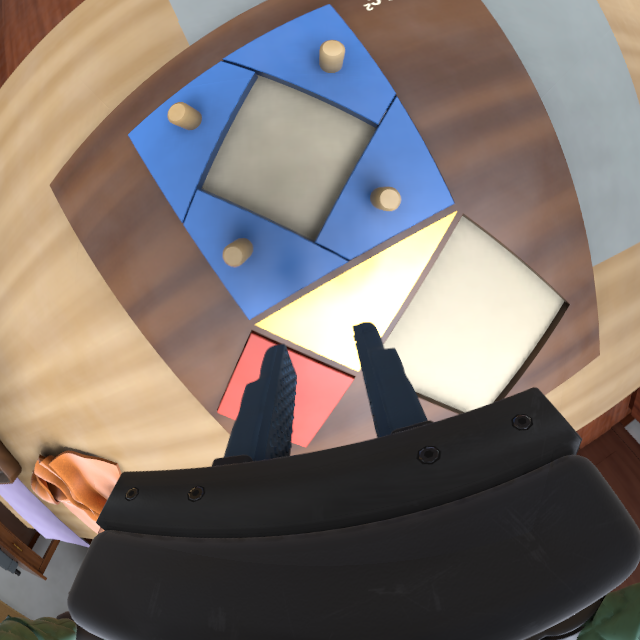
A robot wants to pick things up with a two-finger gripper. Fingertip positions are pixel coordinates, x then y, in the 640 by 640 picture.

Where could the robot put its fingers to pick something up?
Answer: [[379, 228], [383, 168]]

